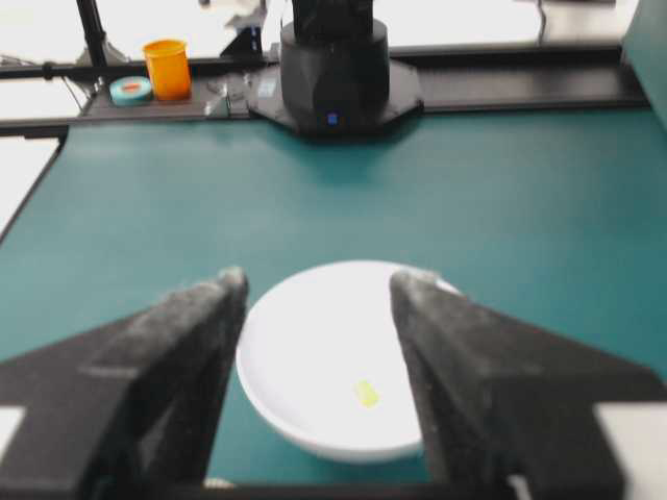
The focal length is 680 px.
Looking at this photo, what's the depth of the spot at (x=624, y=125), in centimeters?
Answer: 76.0 cm
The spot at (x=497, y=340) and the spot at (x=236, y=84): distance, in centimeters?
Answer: 80.7 cm
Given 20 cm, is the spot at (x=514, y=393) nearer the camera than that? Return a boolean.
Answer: True
